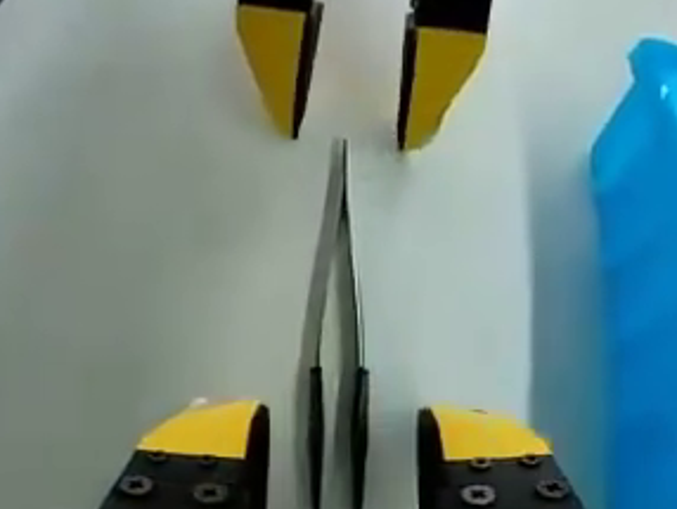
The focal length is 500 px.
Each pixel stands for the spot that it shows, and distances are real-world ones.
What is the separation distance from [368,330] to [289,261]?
0.031 meters

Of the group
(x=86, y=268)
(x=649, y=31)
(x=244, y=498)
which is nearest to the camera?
(x=244, y=498)

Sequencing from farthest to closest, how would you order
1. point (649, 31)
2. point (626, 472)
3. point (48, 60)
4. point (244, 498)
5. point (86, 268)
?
point (649, 31) → point (48, 60) → point (86, 268) → point (626, 472) → point (244, 498)

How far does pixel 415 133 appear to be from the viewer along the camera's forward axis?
0.152 metres

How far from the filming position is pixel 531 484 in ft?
0.257

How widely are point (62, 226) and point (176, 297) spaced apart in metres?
0.048

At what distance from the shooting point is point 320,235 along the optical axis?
15.2 centimetres

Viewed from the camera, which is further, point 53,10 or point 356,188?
point 53,10

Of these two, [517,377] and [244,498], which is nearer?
[244,498]

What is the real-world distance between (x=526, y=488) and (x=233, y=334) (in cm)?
8.9

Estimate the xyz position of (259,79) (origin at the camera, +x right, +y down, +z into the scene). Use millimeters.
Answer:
(-24, -52, 142)

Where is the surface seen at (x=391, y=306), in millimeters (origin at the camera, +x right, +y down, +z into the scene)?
(15, 15, 144)

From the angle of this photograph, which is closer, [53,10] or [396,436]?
[396,436]

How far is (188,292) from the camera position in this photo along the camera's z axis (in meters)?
0.142

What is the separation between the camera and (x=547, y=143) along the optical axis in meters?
0.171

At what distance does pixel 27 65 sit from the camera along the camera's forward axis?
0.175 metres

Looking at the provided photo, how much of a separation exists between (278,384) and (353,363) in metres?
0.022

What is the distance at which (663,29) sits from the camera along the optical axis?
209 millimetres

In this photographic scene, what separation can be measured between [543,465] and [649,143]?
0.097 metres

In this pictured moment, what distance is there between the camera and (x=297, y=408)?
13.0cm

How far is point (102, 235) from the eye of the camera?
147 millimetres

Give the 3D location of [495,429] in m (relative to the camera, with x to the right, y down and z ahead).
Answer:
(0.033, 0.039, 0.100)

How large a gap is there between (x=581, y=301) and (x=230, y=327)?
0.108 meters
